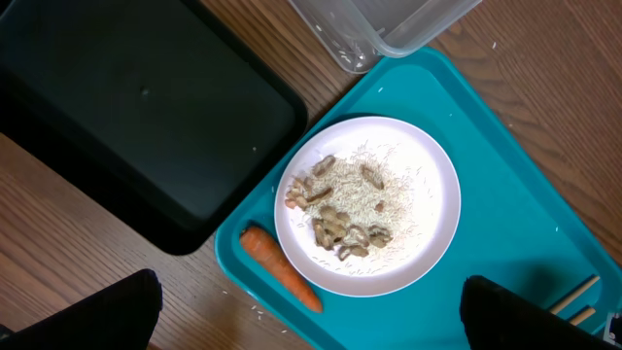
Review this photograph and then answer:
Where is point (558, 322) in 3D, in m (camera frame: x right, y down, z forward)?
(0.051, 0.030, 0.065)

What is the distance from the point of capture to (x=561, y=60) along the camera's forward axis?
316 mm

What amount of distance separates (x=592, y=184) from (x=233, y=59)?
0.406 meters

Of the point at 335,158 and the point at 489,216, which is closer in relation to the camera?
the point at 335,158

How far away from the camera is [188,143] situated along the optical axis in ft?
0.993

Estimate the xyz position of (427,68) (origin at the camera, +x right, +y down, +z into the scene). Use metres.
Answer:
(0.111, -0.104, 0.304)

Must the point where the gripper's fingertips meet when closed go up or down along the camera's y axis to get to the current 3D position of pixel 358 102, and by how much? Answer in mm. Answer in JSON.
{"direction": "up", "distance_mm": 105}

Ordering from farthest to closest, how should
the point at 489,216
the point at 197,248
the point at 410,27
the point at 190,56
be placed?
the point at 489,216 → the point at 197,248 → the point at 190,56 → the point at 410,27

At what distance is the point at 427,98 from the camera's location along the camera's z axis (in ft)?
1.023

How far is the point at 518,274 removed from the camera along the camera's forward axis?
1.192 ft

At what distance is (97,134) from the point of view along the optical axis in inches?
11.62

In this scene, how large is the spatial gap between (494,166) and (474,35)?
0.134m

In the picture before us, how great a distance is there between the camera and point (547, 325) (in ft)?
0.210

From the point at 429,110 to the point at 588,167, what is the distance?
0.198 metres

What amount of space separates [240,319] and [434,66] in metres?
0.332

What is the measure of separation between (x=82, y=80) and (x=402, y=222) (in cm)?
33.6

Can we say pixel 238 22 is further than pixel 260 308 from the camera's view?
No

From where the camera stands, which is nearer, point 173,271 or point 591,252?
point 173,271

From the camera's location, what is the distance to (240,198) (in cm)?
31.7

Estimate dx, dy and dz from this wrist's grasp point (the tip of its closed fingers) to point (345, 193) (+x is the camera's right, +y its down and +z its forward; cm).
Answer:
(3.4, -1.6, 21.6)

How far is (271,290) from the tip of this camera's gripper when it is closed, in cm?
26.5

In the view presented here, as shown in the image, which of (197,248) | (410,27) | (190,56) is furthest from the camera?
(197,248)

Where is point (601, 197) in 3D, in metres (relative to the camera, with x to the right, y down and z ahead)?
(0.327, 0.025, 0.353)

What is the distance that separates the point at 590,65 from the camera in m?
0.319

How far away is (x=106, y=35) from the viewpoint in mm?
278

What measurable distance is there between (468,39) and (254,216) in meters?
0.274

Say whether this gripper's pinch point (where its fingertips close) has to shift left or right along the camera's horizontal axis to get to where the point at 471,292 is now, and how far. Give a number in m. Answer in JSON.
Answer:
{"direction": "right", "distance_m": 0.047}
